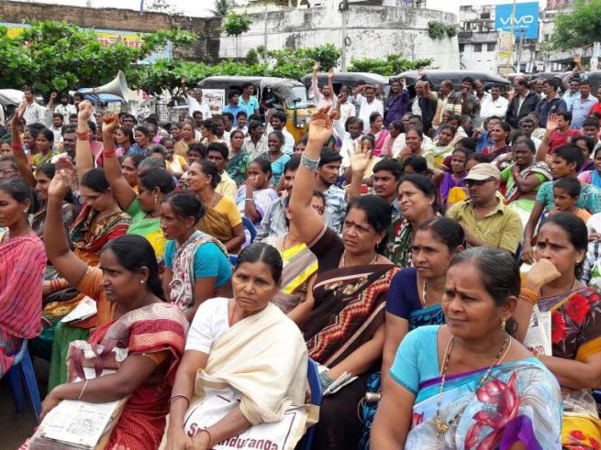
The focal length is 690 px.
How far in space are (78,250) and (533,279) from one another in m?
2.81

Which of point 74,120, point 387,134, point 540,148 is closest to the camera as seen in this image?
point 540,148

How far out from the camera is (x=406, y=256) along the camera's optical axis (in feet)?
13.9

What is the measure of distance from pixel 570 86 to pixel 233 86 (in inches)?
337

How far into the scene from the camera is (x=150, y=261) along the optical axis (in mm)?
3007

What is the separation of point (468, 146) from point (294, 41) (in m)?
33.0

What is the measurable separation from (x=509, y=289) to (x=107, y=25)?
100 feet

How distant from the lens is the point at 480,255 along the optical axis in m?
2.23

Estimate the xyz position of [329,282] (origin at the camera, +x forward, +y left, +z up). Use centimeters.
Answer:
(320, -14, -27)

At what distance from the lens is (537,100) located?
11859 millimetres

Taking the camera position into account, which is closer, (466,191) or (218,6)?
(466,191)

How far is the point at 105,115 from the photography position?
203 inches

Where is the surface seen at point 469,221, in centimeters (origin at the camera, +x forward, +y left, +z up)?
(482, -117, 3)

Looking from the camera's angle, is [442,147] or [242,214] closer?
[242,214]

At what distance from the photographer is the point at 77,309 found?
3.86 m

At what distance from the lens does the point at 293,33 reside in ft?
127

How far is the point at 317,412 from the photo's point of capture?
266 centimetres

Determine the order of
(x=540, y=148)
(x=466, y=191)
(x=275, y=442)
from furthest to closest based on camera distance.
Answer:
(x=540, y=148)
(x=466, y=191)
(x=275, y=442)

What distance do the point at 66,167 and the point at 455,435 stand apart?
2623mm

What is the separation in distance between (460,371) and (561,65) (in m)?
50.6

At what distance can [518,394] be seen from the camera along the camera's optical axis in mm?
2124

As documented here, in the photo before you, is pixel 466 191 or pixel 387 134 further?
pixel 387 134

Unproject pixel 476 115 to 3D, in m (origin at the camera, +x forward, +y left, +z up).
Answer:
(12.61, -3.19, 1.98)
